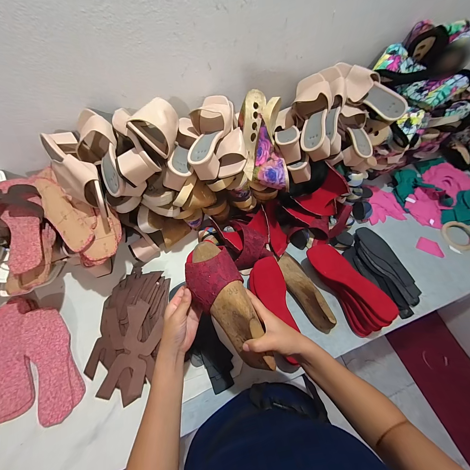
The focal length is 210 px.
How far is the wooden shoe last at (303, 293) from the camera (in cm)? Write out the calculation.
Opposite edges: (279, 257), (331, 329)
True size ≈ 23.5 cm
Size in the image = √((331 − 279)² + (329 − 257)²) = 89 px
Depth = focal length × true size ÷ size in the image = 210 × 23.5 ÷ 89 = 55.4 cm
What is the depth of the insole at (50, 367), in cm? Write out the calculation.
Opposite edges: (37, 308), (62, 422)
True size ≈ 26.0 cm
Size in the image = √((62 − 37)² + (422 − 308)²) = 117 px
Depth = focal length × true size ÷ size in the image = 210 × 26.0 ÷ 117 = 46.7 cm
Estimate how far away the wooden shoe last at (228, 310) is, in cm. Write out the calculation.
Opposite edges: (199, 242), (267, 370)
True size ≈ 23.7 cm
Size in the image = √((267 − 199)² + (370 − 242)²) = 145 px
Depth = focal length × true size ÷ size in the image = 210 × 23.7 ÷ 145 = 34.3 cm
